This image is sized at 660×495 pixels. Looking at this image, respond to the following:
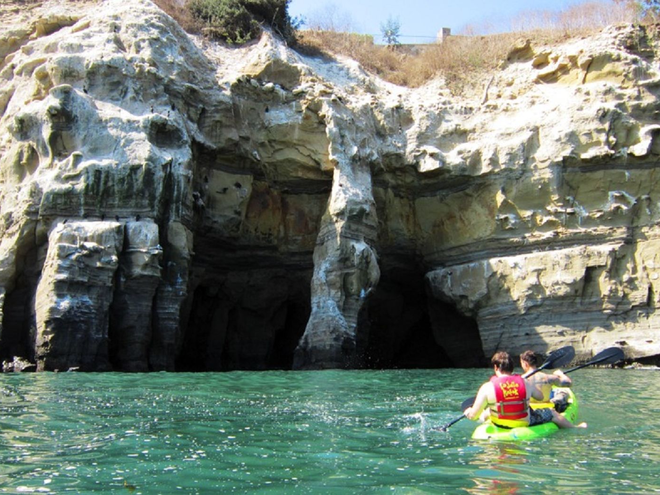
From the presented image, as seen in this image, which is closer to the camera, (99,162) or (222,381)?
(222,381)

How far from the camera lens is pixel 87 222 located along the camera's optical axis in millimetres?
16949

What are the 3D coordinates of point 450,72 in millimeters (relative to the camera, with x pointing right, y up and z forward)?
(3921, 5734, 24471)

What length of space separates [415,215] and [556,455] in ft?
52.7

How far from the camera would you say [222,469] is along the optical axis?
6.04 meters

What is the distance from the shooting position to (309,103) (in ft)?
68.5

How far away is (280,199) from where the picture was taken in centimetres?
2209

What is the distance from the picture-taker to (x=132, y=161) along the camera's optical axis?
1762 cm

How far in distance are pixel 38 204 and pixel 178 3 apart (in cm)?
1102

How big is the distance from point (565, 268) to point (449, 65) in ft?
27.9

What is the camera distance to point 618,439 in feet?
24.6

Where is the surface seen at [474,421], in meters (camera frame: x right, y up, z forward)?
(1.69, -2.04, 8.76)

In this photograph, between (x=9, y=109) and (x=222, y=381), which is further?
(x=9, y=109)

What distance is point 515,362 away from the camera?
66.7ft

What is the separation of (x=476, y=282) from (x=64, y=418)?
1402 cm

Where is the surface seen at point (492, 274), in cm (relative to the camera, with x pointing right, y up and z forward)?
(445, -73, 2051)

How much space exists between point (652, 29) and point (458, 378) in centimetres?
1300

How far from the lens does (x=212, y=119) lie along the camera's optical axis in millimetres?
20398

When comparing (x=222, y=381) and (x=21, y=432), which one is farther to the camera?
(x=222, y=381)

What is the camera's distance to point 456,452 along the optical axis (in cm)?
685

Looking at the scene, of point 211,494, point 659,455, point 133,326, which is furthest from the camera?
point 133,326

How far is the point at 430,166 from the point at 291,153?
392cm

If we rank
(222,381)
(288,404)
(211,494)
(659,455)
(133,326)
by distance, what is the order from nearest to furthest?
(211,494), (659,455), (288,404), (222,381), (133,326)
